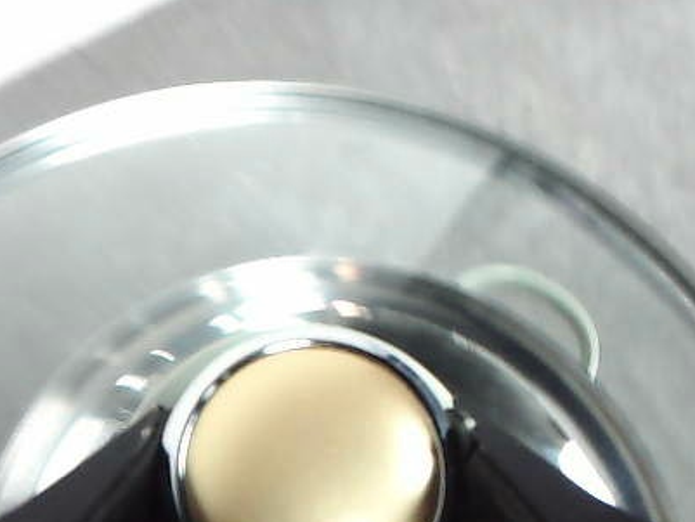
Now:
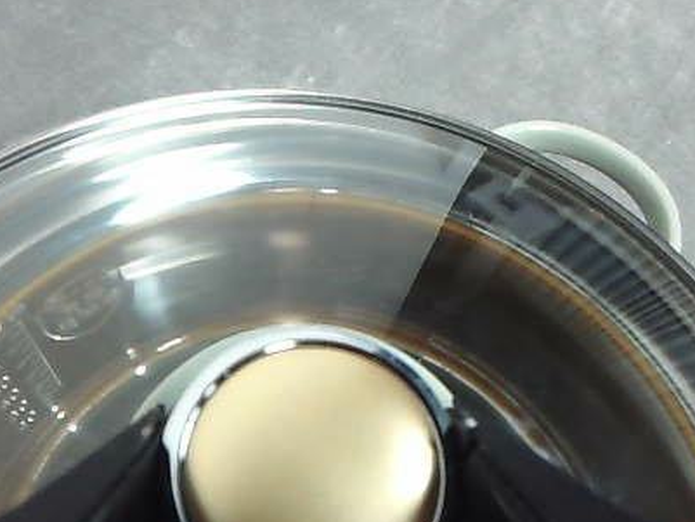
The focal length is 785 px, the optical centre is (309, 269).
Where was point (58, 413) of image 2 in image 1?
hidden
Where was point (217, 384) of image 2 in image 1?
moved
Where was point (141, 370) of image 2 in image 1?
hidden
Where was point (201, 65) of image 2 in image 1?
[257, 196]
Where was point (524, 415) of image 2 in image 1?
hidden
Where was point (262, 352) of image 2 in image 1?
moved
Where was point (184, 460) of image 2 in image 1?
moved
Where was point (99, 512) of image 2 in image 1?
on the gripper
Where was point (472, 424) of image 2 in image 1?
on the gripper
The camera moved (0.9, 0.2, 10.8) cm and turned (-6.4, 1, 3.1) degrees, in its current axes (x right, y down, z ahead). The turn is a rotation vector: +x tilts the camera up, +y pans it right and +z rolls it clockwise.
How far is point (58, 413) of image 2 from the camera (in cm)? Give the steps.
Match in image 1: hidden, so can't triangulate
Estimated depth ~ 21.8 cm
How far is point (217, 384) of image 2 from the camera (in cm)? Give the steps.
Match in image 1: it moved, so can't triangulate
Estimated depth ~ 11.3 cm
